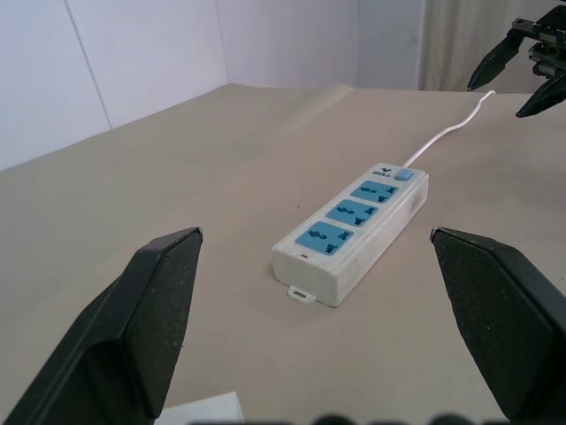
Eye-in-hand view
Camera-to-spot at <311, 339> range? Report lengths in cm. Answer: roughly 21.8 centimeters
In this picture, how far from the camera is the spot at <176, 261>? Report lengths in cm. Answer: roughly 8.3 centimeters
Which lies at the greater depth: the spot at <184, 251> or the spot at <523, 376>? Answer: the spot at <184, 251>
